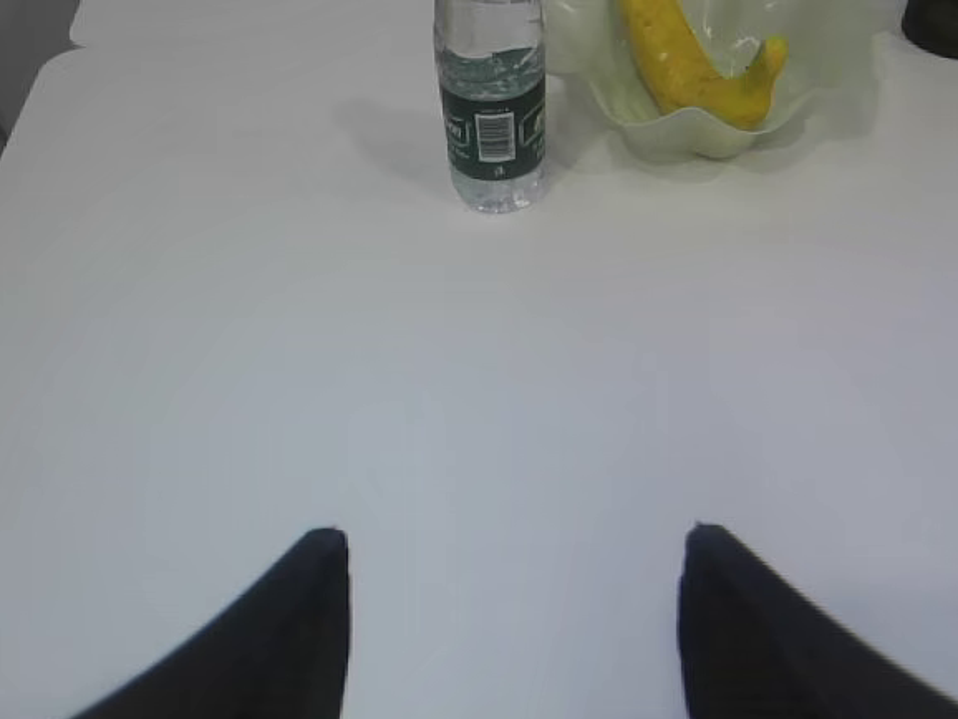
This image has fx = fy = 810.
Lining up with the bottle @ (488, 40) — what's the left/right and up/down move for the gripper?
Answer:
1.0 cm to the left; 8.0 cm up.
How far ahead along the tool axis is the bottle @ (488, 40) from the TCP?
Answer:
33.8 cm.
